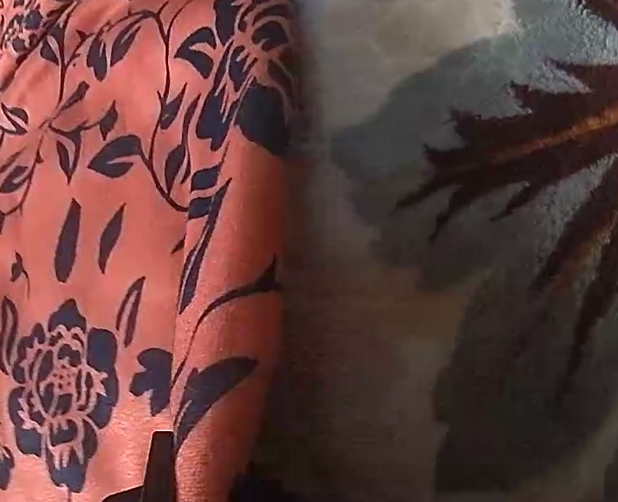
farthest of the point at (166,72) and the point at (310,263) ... the point at (166,72)
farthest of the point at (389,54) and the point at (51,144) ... the point at (51,144)
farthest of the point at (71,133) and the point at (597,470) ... the point at (71,133)
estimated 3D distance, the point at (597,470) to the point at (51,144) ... 23.2 centimetres
